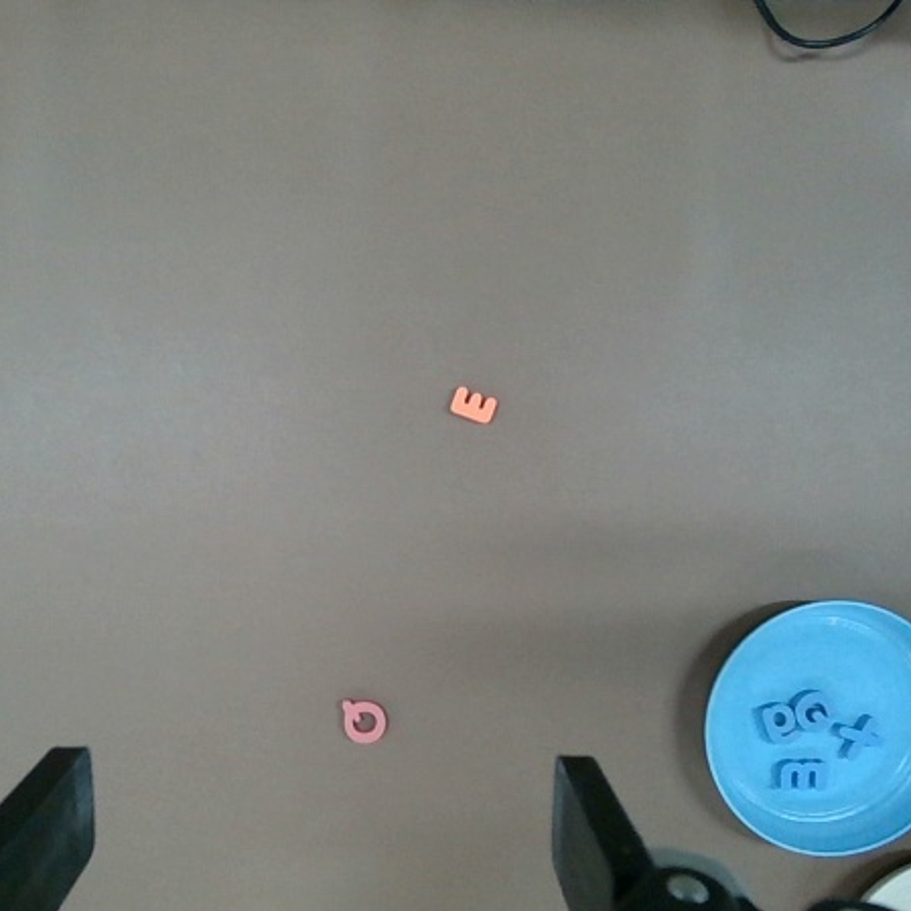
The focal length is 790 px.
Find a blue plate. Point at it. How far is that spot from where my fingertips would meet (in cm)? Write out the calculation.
Where the fingertips would meet: pixel (324, 792), depth ~ 16.4 cm
Blue plate: pixel (834, 719), depth ~ 61.3 cm
Forward = object depth - fingertip depth = 61.3 - 16.4 = 44.9 cm
Right of the fingertips ~ 37.3 cm
Down from the fingertips ~ 11.4 cm
Distance = sqrt(forward**2 + right**2 + down**2) = sqrt(44.9**2 + 37.3**2 + 11.4**2) = 59.5 cm
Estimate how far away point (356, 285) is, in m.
0.604
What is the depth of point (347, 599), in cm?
61.4
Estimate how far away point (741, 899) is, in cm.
10.5
